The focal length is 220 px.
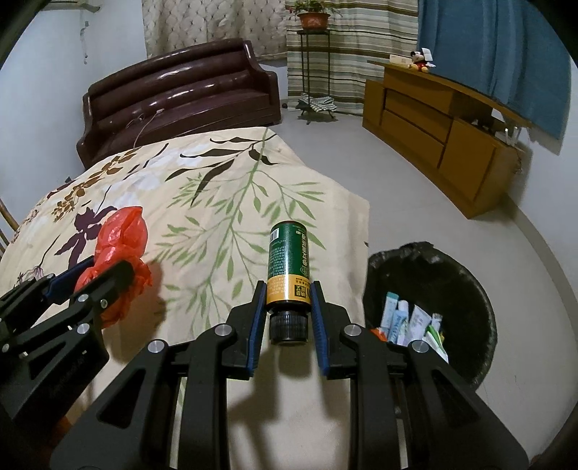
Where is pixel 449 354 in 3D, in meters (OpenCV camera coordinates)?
(0.253, 0.191, 0.245)

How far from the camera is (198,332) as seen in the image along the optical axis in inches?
5.27

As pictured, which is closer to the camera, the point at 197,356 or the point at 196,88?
the point at 197,356

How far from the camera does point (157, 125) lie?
1.412 meters

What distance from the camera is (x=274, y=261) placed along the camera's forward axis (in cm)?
11.9

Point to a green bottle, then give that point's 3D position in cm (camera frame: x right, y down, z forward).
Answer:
(288, 264), at (0.0, 1.6, 11.4)

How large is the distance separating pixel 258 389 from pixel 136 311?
11.8 cm

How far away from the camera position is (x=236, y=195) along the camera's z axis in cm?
23.4

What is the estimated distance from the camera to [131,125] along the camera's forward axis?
4.922 feet

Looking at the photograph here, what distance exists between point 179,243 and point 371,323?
0.284 m

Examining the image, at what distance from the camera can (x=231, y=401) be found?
103mm

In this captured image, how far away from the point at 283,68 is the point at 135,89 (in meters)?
1.623

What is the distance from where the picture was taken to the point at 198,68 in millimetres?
1650

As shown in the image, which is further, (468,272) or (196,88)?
(196,88)

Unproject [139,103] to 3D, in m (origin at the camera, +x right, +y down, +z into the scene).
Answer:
(-1.471, -1.279, 1.534)

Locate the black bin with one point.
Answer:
(452, 289)

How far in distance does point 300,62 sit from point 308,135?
3.193 feet

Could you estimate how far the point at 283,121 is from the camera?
2.036 m
